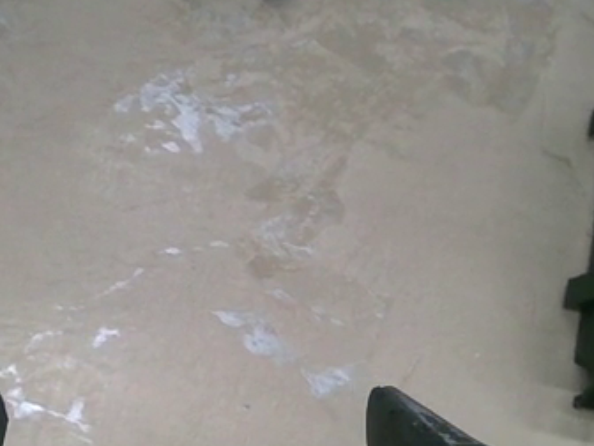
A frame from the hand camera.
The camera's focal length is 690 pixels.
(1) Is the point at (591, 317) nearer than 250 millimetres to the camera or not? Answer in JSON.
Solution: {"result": false}
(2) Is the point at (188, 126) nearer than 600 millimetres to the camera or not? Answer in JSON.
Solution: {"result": true}
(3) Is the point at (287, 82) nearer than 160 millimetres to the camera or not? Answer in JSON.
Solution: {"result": false}
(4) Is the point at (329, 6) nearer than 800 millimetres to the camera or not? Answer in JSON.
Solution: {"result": true}
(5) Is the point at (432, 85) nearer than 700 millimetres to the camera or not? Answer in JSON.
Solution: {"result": true}
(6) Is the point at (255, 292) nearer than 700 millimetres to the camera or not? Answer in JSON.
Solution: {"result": true}
